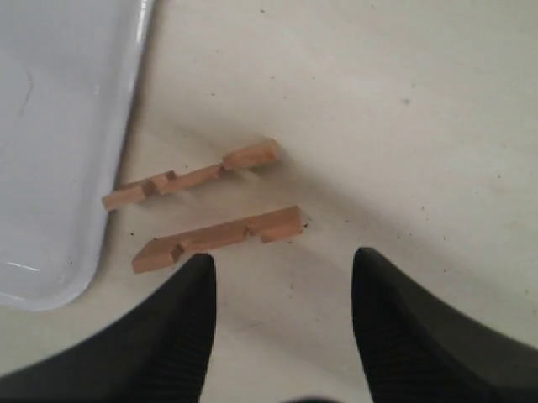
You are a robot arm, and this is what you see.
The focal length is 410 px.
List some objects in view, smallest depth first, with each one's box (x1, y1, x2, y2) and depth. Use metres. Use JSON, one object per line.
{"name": "orange notched block", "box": [102, 180, 156, 212], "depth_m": 0.174}
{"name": "orange notched block", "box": [260, 217, 303, 243], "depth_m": 0.180}
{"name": "orange notched block", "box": [132, 236, 183, 273], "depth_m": 0.184}
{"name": "orange notched block", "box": [223, 139, 278, 170], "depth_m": 0.185}
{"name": "orange notched block", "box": [245, 206, 300, 235], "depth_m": 0.188}
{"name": "white plastic tray", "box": [0, 0, 153, 311], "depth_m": 0.188}
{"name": "orange notched block", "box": [178, 220, 247, 253], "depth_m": 0.190}
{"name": "orange notched block", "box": [160, 164, 224, 194], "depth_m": 0.190}

